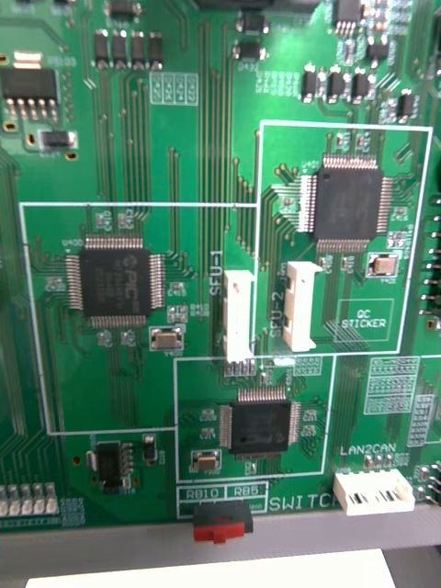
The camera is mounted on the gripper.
Taking 6.6 centimeters as the threshold, is the point at (324, 144) beyond it from the camera?
Answer:
No
What's the distance to the point at (237, 507) from the camera position in centimeters? Digits only.
Answer:
6.5
Can the camera see the board right now?
Answer:
Yes
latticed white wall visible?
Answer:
No
